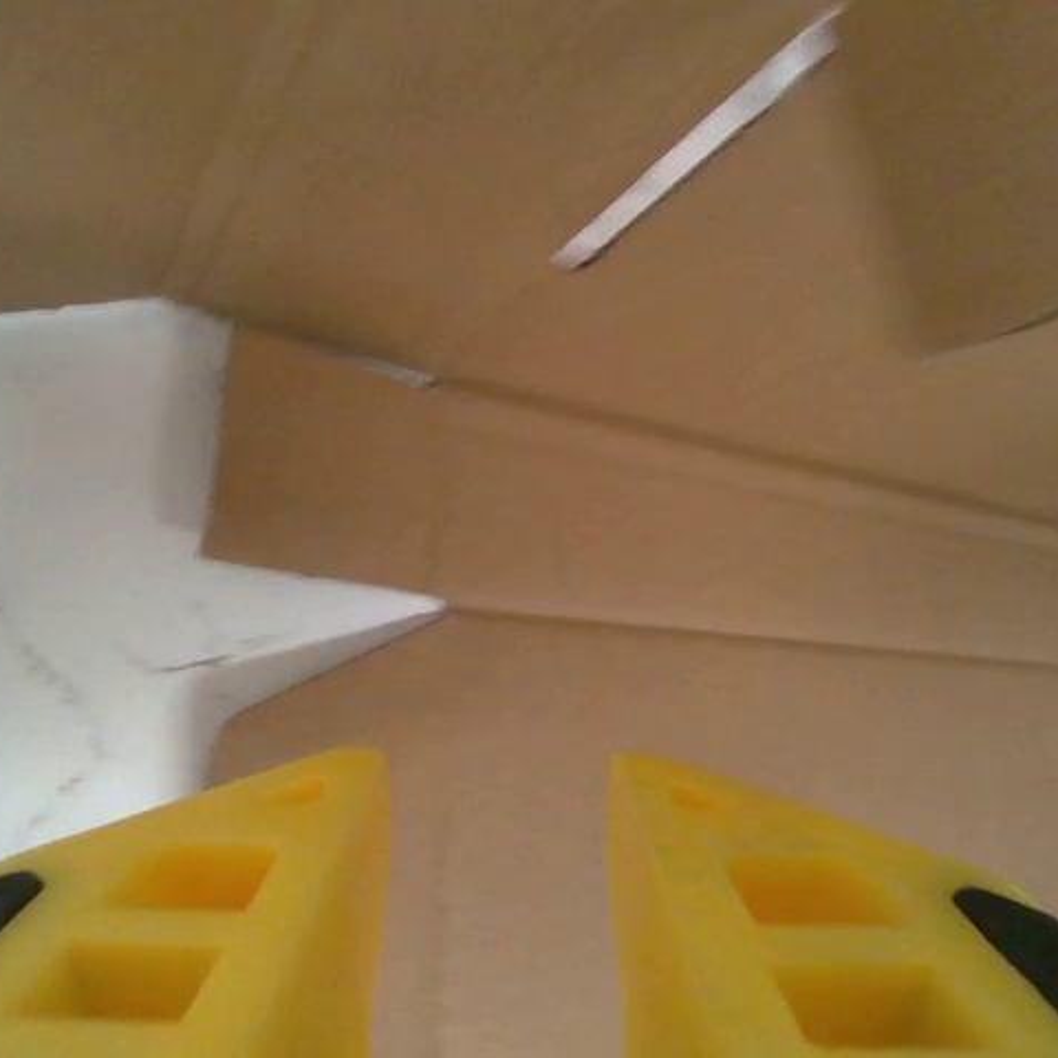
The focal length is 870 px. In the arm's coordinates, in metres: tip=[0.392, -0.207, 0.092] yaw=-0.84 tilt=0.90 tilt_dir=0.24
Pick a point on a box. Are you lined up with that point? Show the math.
Box: pixel (801, 497)
Spot straight below the gripper: (291, 771)
Gap right in the picture ≈ 0.138 m
Gap up in the picture ≈ 0.073 m
Picture right, in the arm's axes = (cos(yaw), sin(yaw)) = (cos(-0.84), sin(-0.84)) = (0.667, -0.745)
Picture up, in the arm's axes = (-sin(yaw), cos(yaw)) = (0.745, 0.667)
Move = gap right × picture right + gap up × picture up = 0.138 × (0.667, -0.745) + 0.073 × (0.745, 0.667) = (0.146, -0.054) m
Goal = tip + move = (0.392, -0.207) + (0.146, -0.054) = (0.538, -0.261) m
Length of the move = √(0.146² + (-0.054)²) = 0.156 m
Lined up (within 0.02 m)? 0.156 ≥ 0.02, so no
